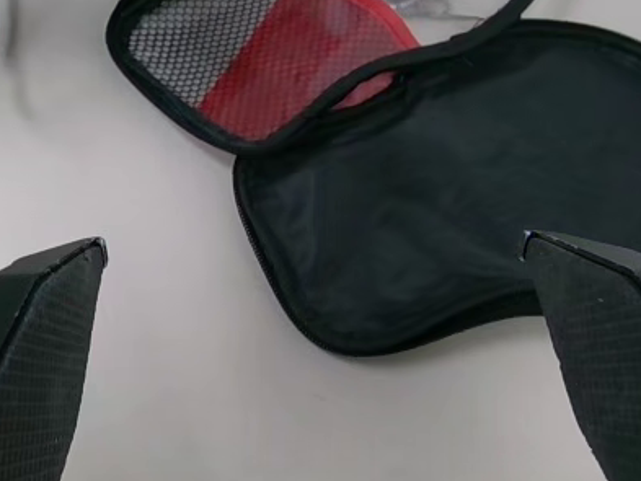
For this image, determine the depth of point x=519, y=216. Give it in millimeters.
It's roughly 314 mm from the lens.
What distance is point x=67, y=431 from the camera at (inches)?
Close to 3.3 in.
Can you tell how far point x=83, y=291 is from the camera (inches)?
It's 3.6 in away.
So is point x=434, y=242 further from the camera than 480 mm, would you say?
No.
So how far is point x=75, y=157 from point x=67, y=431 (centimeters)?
Around 21.6 cm.
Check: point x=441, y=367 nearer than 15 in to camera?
Yes.
